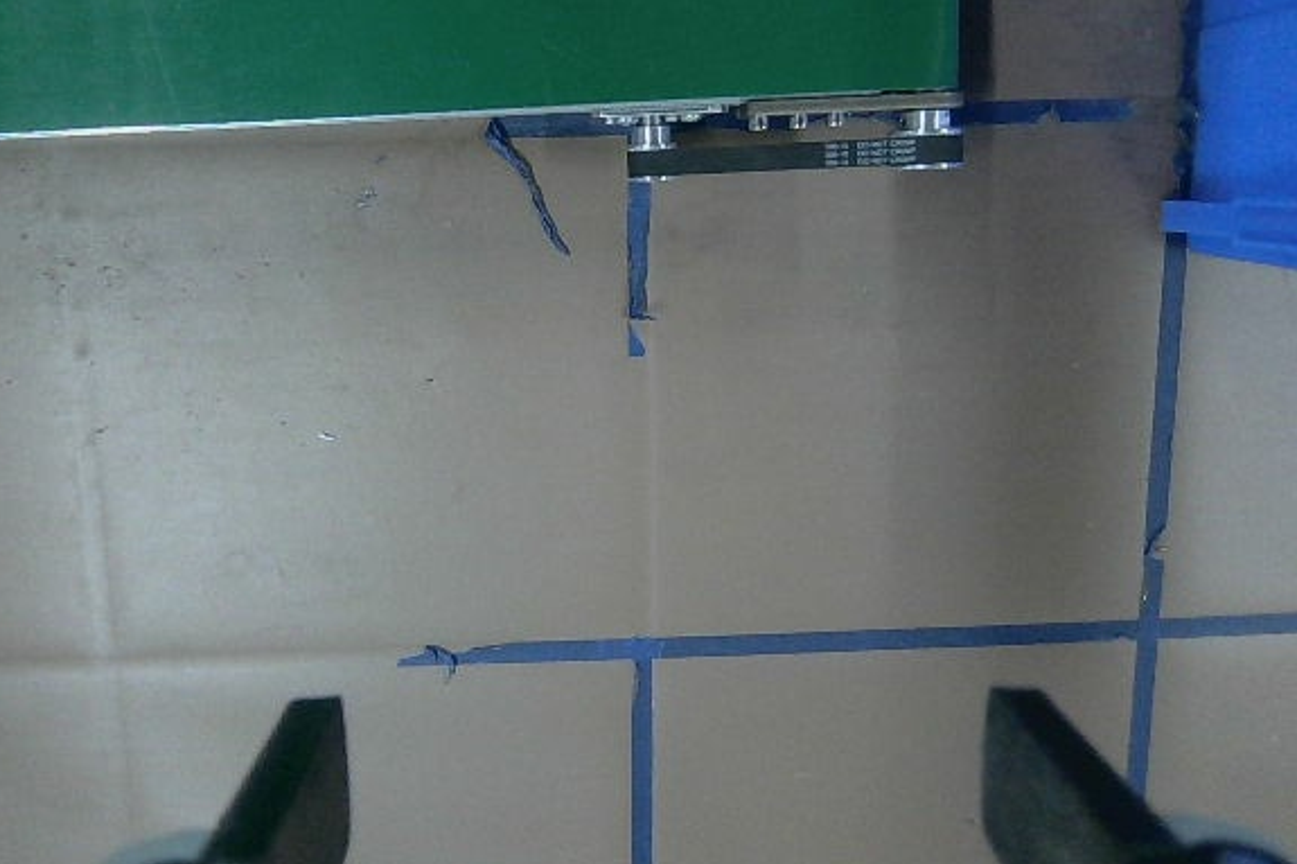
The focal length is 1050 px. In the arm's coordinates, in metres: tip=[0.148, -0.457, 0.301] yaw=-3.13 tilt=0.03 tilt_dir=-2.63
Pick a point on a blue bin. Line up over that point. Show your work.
Blue bin: pixel (1241, 215)
Where the gripper would land: (591, 402)
Gap right in the image ≈ 0.252 m
Gap up in the image ≈ 0.076 m
Image right, in the arm's axes = (cos(yaw), sin(yaw)) = (cos(-3.13), sin(-3.13)) = (-1.000, -0.012)
Image up, in the arm's axes = (-sin(yaw), cos(yaw)) = (0.012, -1.000)
Move = gap right × image right + gap up × image up = 0.252 × (-1.000, -0.012) + 0.076 × (0.012, -1.000) = (-0.251, -0.079) m
Goal = tip + move = (0.148, -0.457) + (-0.251, -0.079) = (-0.103, -0.536) m
Length of the move = √((-0.251)² + (-0.079)²) = 0.263 m
Lined up before the move (within 0.02 m)? 0.263 ≥ 0.02, so no
